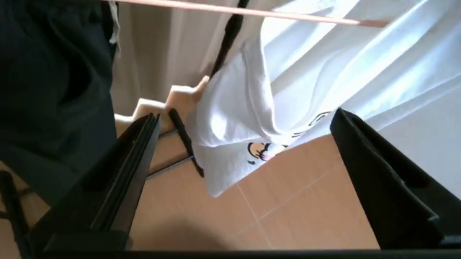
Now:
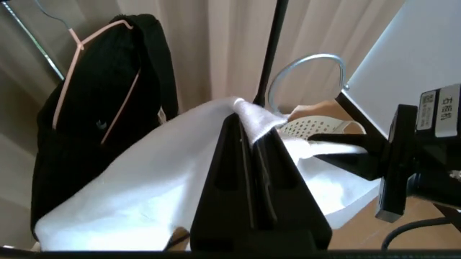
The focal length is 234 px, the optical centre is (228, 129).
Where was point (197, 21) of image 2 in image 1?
out of view
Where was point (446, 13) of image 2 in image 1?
out of view
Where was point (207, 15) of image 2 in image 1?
out of view
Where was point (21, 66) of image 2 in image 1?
out of view
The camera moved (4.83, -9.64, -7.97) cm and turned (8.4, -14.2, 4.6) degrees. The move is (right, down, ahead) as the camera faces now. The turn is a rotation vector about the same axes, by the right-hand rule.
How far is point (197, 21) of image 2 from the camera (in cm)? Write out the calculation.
In image 1: out of view, so can't triangulate
Depth ≈ 63.5 cm
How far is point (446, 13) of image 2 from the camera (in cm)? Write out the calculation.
In image 1: out of view, so can't triangulate
Depth ≈ 101.4 cm
